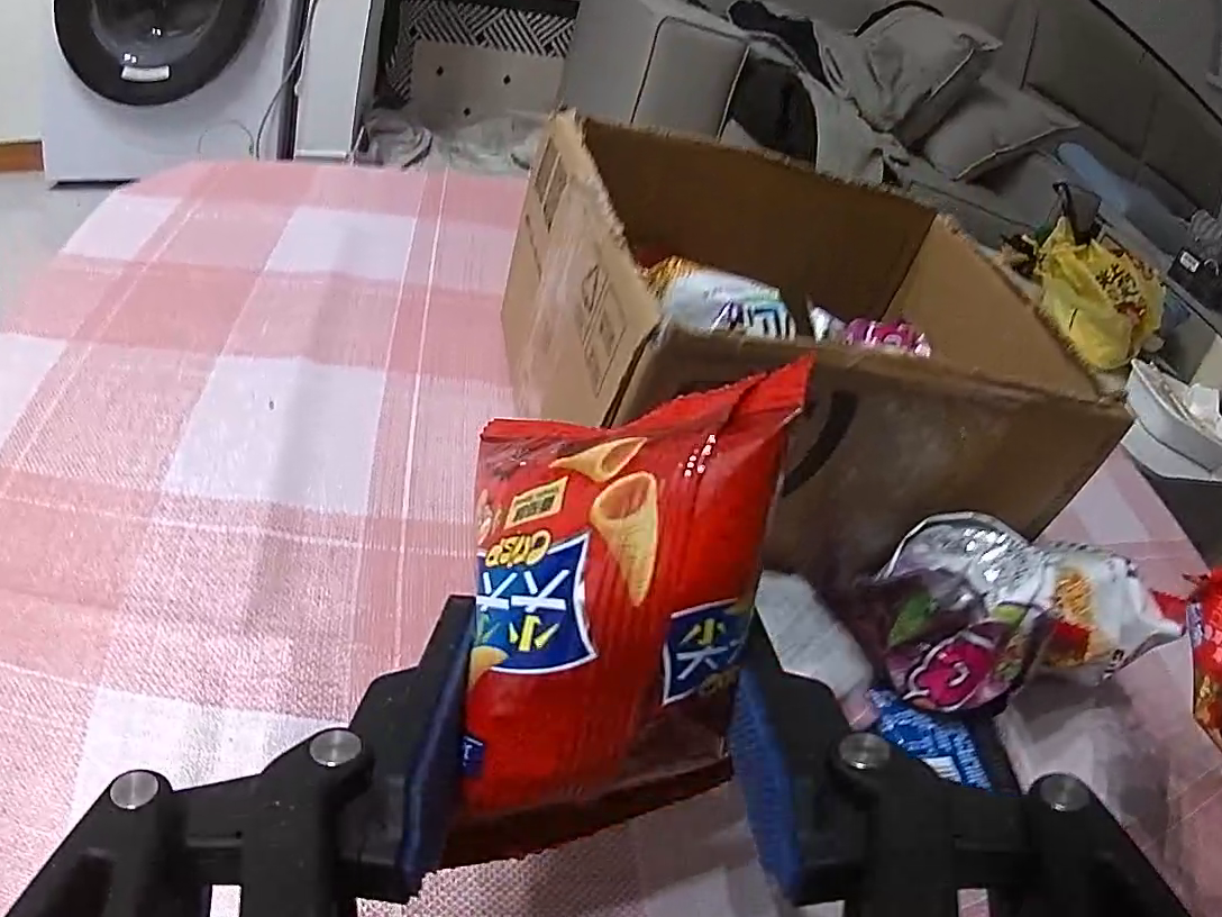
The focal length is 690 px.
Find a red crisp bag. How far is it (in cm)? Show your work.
Position in the image: (617, 542)
Opposite edges: (478, 579), (752, 594)
Apparent span = √((752 − 478)² + (594 − 579)²) = 274 px
True span ≈ 4.0 cm
Depth = focal length × true span ÷ apparent span = 690 × 4.0 ÷ 274 = 10.1 cm
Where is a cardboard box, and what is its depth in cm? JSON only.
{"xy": [1003, 426], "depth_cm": 23.1}
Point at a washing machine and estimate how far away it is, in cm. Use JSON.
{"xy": [136, 30], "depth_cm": 128.8}
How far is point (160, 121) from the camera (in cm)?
144.0
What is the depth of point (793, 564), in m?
0.266
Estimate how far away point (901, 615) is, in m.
0.221
